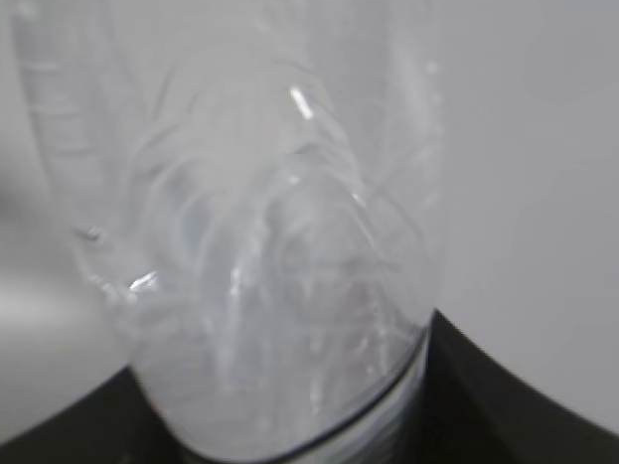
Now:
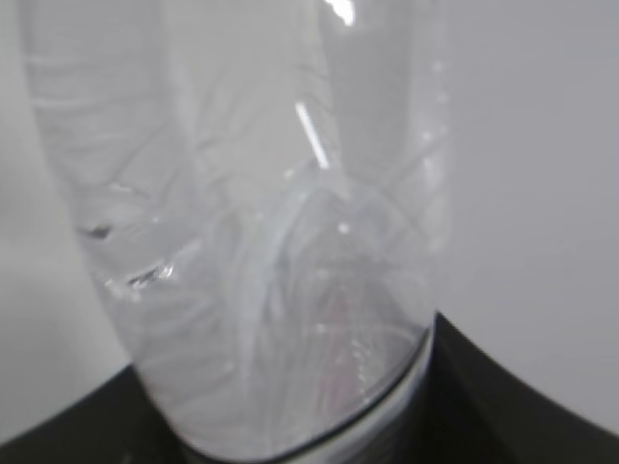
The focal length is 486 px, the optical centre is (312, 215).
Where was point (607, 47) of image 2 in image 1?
out of view
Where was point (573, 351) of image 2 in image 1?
out of view
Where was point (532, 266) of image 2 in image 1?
out of view
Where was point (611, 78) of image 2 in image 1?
out of view
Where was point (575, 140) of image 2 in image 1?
out of view
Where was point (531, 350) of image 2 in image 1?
out of view
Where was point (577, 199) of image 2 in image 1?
out of view
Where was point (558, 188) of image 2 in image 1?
out of view
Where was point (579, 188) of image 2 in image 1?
out of view
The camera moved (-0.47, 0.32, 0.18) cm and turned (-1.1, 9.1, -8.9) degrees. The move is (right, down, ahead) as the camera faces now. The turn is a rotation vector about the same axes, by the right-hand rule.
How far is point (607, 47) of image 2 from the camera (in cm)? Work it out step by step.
In image 1: out of view, so can't triangulate
Estimated depth ~ 35.5 cm
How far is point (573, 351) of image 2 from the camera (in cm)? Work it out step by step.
In image 1: out of view, so can't triangulate
Estimated depth ~ 32.4 cm
